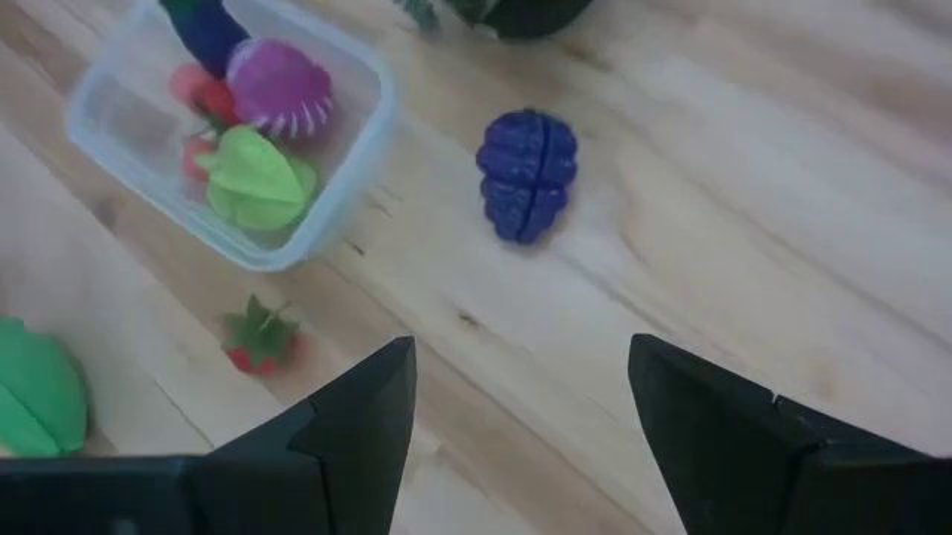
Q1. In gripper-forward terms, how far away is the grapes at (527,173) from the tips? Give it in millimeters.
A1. Around 124 mm forward.

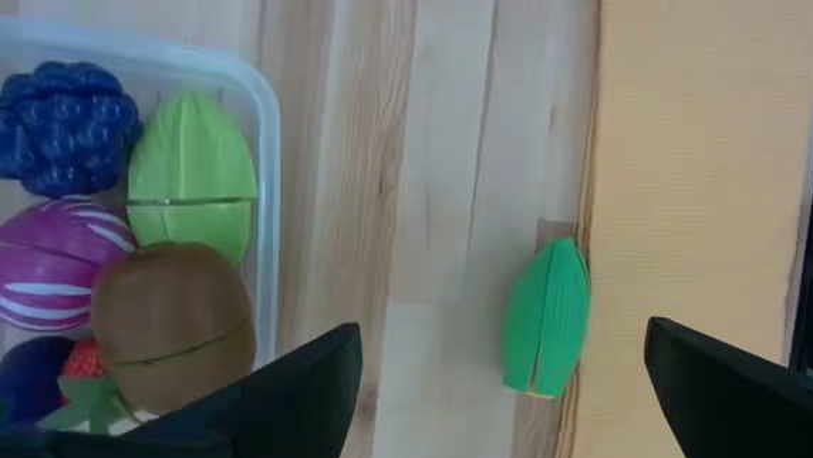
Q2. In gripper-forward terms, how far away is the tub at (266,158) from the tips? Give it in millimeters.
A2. Around 94 mm forward.

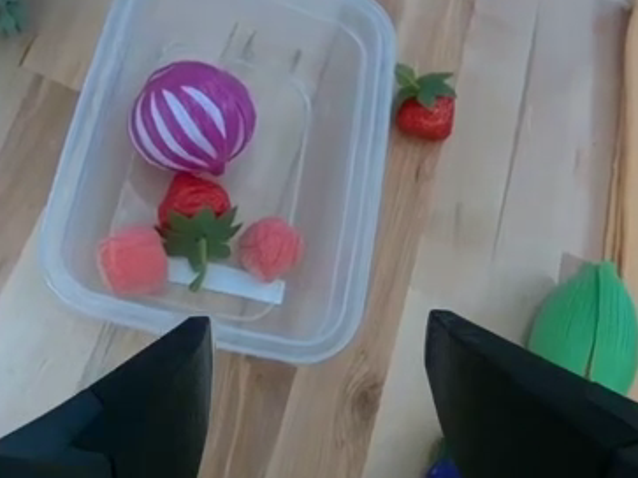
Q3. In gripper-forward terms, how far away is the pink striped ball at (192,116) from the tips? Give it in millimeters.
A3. Around 130 mm forward.

